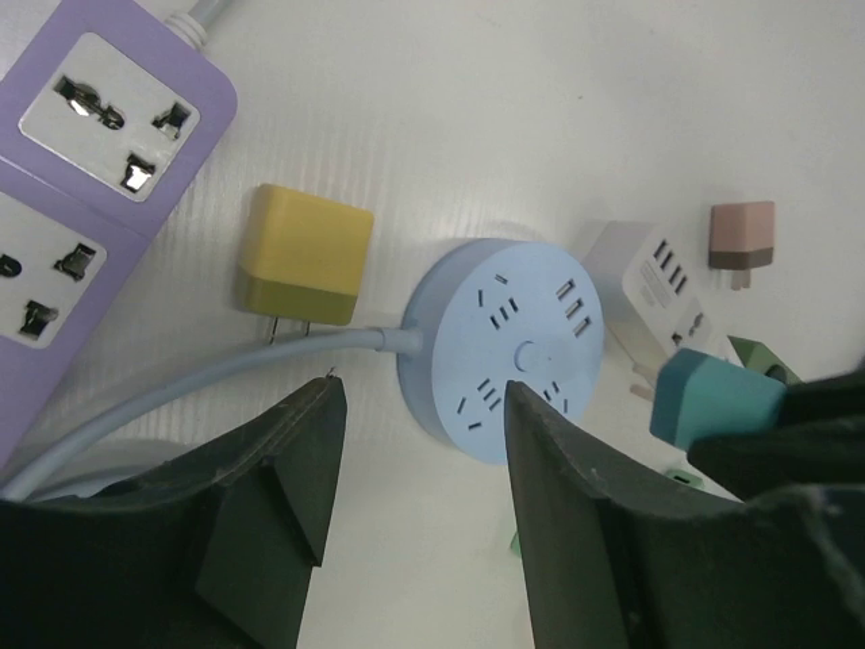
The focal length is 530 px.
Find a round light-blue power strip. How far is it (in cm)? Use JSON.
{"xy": [506, 311], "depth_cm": 23.9}
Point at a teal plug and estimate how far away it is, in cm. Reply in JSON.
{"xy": [707, 398], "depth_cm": 21.5}
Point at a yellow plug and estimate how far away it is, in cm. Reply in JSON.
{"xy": [304, 249], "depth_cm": 18.5}
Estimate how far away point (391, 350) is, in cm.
22.5
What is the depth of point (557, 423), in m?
0.106
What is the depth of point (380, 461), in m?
0.250
